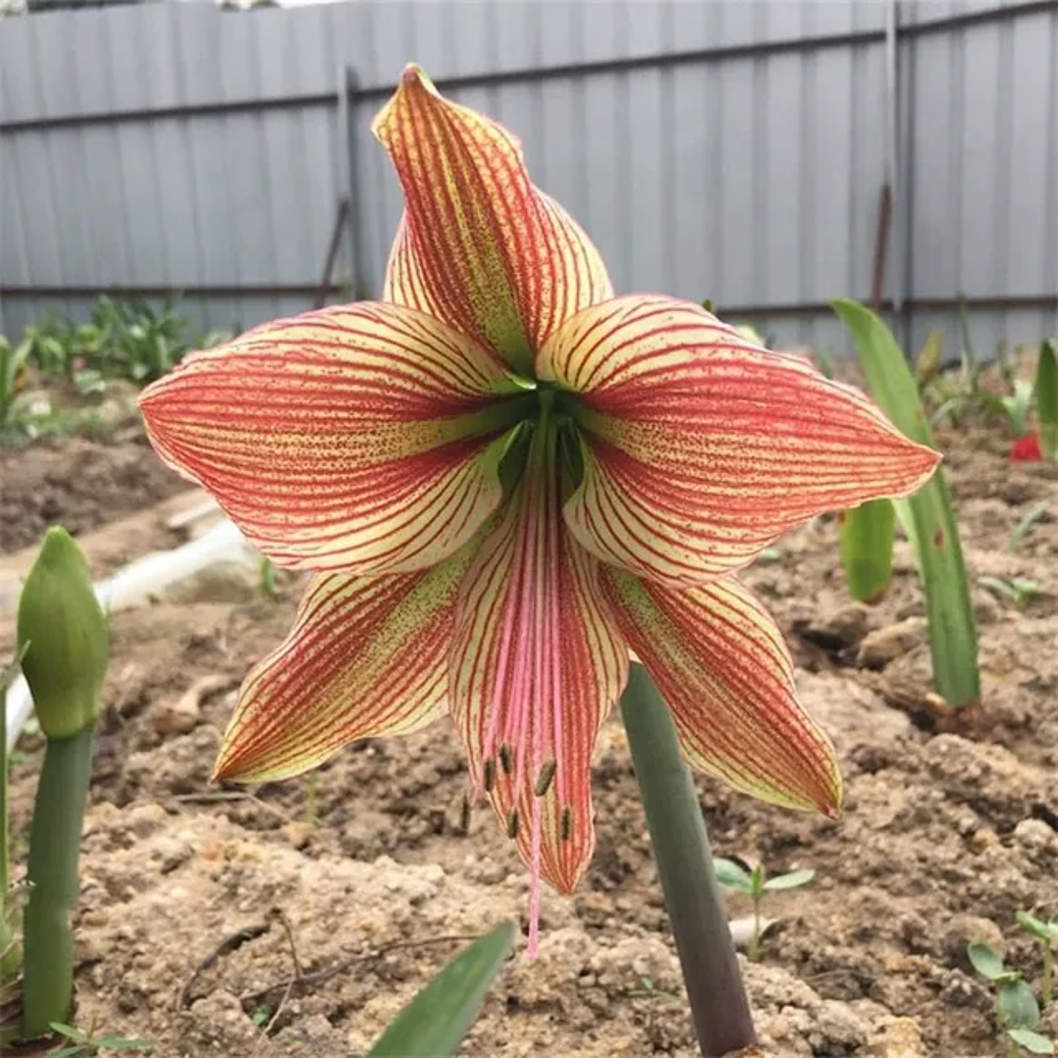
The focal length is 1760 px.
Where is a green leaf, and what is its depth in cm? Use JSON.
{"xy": [923, 513], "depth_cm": 50.7}
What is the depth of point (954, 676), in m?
0.52
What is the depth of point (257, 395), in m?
0.30
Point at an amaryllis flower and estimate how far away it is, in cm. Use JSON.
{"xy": [518, 503], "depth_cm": 32.9}
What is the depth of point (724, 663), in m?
0.31
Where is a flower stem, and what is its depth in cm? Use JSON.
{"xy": [685, 873], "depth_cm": 32.2}
